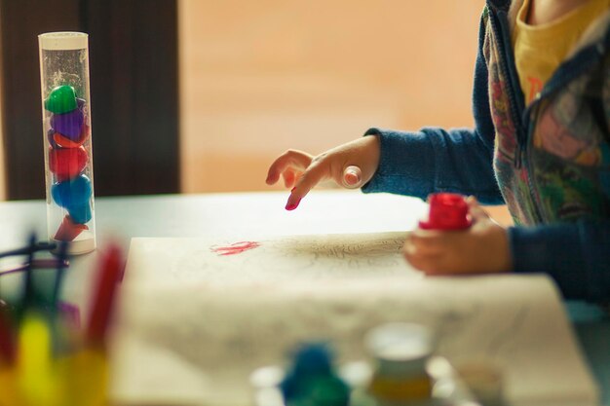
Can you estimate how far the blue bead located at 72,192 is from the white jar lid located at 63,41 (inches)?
They're about 5.8 in apart.
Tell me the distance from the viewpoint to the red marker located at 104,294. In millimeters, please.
That's 1052 mm.
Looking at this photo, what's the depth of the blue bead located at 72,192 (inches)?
It's roughly 58.8 in from the lens.
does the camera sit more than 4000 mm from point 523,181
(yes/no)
No.
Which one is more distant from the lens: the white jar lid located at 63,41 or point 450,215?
The more distant is the white jar lid located at 63,41.
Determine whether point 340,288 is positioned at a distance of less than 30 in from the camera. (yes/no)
No.
